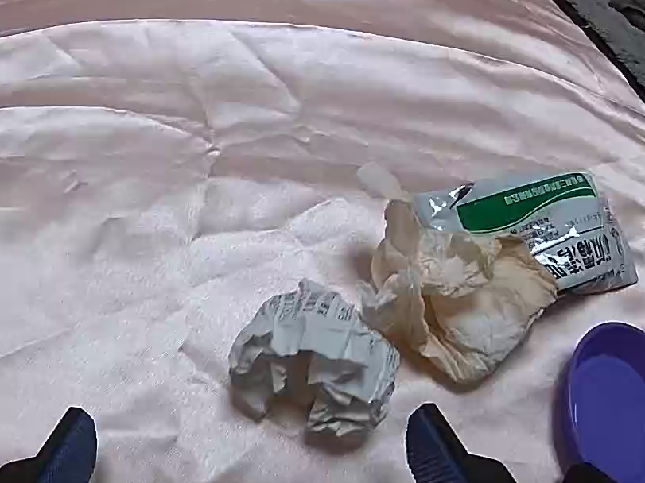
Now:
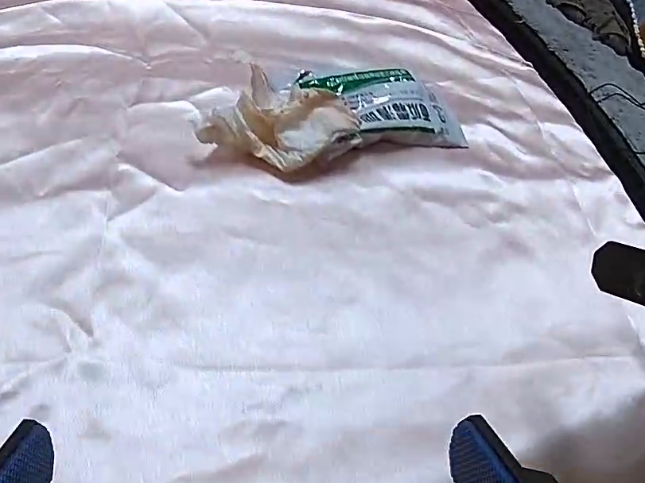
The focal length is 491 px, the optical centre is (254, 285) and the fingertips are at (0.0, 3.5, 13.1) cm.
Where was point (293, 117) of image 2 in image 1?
[469, 294]
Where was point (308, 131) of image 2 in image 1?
[494, 317]
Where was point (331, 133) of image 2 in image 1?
[525, 319]
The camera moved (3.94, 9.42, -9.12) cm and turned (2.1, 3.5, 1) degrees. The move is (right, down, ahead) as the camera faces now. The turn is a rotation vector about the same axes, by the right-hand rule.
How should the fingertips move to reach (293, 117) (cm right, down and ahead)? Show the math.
Match in image 1: (469, 294)
Lens distortion: noticeable, but triangulation still works here
Without the rotation = (469, 294) rotated by (-2.1, -3.5, -1) degrees = (435, 308)
Parallax in y = 308 - 117 = 191 px
Pixels from centre = 308 - 285 = 23 px
Depth = (focal length * move down - pixels from centre * move ahead) / parallax = (491 * 9.42 - 23 * (-9.12)) / 191 = (4625.22 - (-209.76)) / 191 = 4834.98 / 191 = 25.3 cm
Right of the camera ~ 2.0 cm
Down from the camera ~ -9.0 cm
Offset = (right, down, depth) - fingertips = (2.0, -9.0, 25.3) - (0.0, 3.5, 13.1) = (2.0, -12.5, 12.2) cm
Would closing now pinch that exact spot? no
